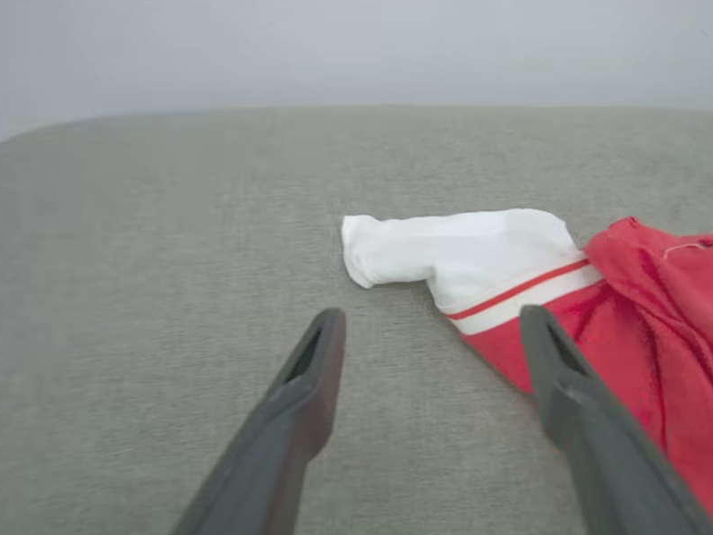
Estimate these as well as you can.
Any idea how far the surface at column 539, row 113 is from the surface at column 647, row 394? Round it. Answer: 0.30 metres
Any idea how far the surface at column 104, row 120 is from the surface at column 297, row 308? Round it. Answer: 0.28 metres
Any idea how far the surface at column 152, row 475 is from the surface at column 71, row 196? Round it. Answer: 0.23 metres
For this image, determine the depth of the surface at column 297, row 308. Round it. Answer: 0.26 metres
How far does the camera sit from the surface at column 152, row 475? Round it. Answer: 0.21 metres
Let me know the depth of the surface at column 104, row 120. Round it. Answer: 0.41 metres
Which is nearest the camera out of the surface at column 539, row 113 and the surface at column 681, row 96? Answer: the surface at column 539, row 113
Relative to the surface at column 647, row 394, how far back does the surface at column 71, row 196 sit? Round it. Answer: 0.19 metres
